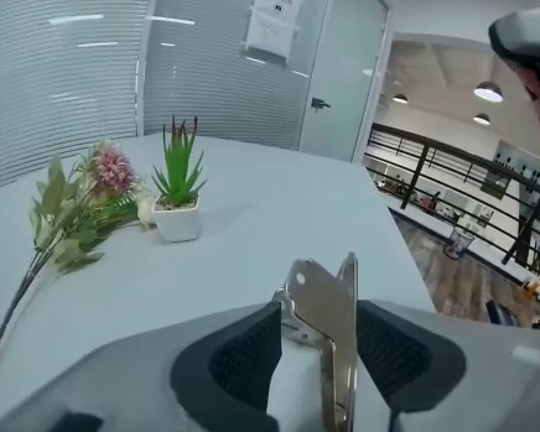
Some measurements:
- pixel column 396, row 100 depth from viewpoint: 4.612 m.
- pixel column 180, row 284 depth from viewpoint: 0.177 m.
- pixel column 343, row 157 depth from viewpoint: 1.928 m.
